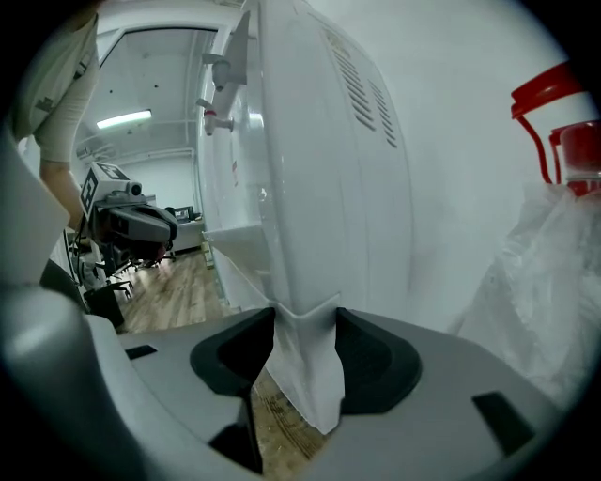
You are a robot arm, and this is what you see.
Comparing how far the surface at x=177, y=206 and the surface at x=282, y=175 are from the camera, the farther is the surface at x=177, y=206.
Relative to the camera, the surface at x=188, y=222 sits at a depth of 3.07 meters.
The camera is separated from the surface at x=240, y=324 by 0.07 meters.
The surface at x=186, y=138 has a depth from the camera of 2.62 meters.
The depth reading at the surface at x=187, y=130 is 2.52 meters.
